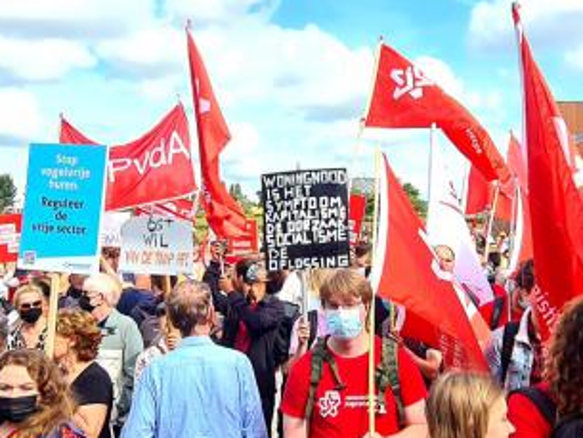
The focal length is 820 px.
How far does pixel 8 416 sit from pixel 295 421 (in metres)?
1.42

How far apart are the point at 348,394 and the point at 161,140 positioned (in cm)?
689

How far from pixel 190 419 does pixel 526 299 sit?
3.40 metres

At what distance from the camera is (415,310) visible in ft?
16.2

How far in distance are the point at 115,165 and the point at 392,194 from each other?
6267mm

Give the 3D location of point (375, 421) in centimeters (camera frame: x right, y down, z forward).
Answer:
(45, 107, 428)

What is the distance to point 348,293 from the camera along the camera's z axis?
14.4ft

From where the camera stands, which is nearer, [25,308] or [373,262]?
[373,262]

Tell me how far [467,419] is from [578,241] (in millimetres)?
2327

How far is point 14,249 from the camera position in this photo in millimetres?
14056

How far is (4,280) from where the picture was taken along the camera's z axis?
1498 cm

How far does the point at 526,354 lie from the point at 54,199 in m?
3.59

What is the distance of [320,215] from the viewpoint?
6095mm

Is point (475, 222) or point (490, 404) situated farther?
point (475, 222)

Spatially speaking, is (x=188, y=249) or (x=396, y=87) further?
(x=188, y=249)

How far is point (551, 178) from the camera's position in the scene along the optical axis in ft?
15.6

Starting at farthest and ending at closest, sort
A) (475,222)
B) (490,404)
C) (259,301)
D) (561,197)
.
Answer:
(475,222), (259,301), (561,197), (490,404)

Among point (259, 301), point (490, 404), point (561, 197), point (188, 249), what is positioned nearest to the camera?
point (490, 404)

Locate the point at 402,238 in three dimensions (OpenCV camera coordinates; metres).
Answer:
(0.70, 0.12, 5.09)

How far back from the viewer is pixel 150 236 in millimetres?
9701

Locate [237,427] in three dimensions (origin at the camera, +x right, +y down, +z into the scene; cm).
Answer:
(-29, 116, 455)

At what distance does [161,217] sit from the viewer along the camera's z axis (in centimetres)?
1000

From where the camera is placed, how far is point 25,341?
6.40m
